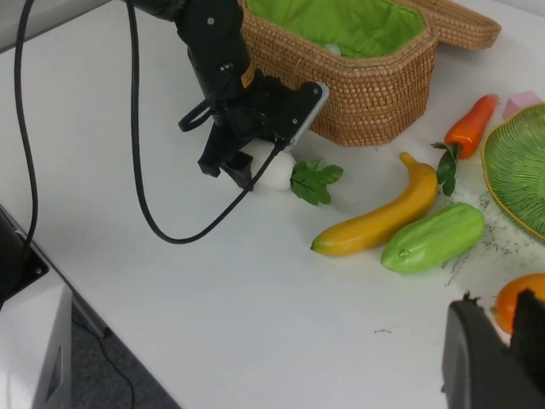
The offset in depth of the spot at (x=150, y=108) relative to the spot at (x=361, y=332) is 28 cm.
Seen from the camera, the spot at (x=493, y=179) lies at a depth of 59 cm.
The spot at (x=361, y=332) and the spot at (x=150, y=108) are 47 cm apart.
The distance from the camera to the spot at (x=406, y=165) is 63 cm.
